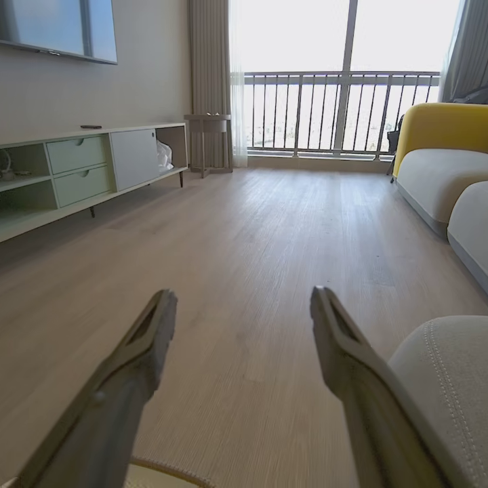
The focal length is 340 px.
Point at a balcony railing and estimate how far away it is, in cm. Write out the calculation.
Position in the image: (323, 112)
Endpoints: (342, 72), (342, 154)
Apparent size = 154 - 72 = 82 px
True size ≈ 77.0 cm
Distance = focal length * true size / apparent size = 340 * 77.0 / 82 = 319.3 cm
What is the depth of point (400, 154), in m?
2.549
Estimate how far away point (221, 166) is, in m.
3.305
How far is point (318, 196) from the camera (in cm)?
238.8
